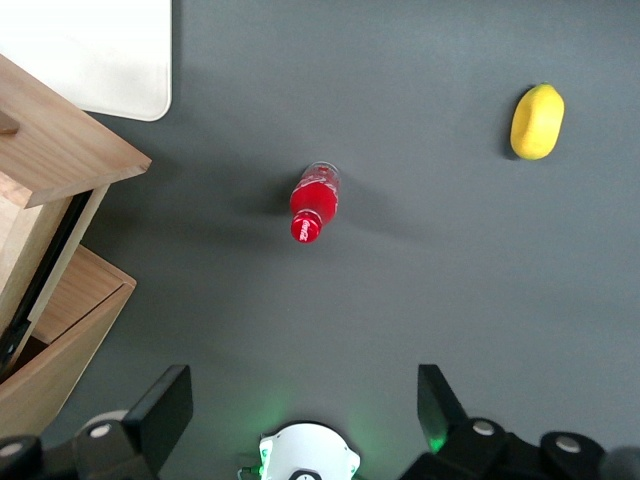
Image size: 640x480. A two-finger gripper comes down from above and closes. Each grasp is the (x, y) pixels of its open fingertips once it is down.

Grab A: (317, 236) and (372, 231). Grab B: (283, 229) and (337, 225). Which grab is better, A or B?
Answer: B

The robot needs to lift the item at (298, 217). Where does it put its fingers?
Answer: [[281, 212], [337, 218]]

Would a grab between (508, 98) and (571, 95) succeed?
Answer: Yes

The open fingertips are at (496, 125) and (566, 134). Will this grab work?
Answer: Yes

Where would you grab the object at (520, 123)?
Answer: [[499, 121], [568, 122]]

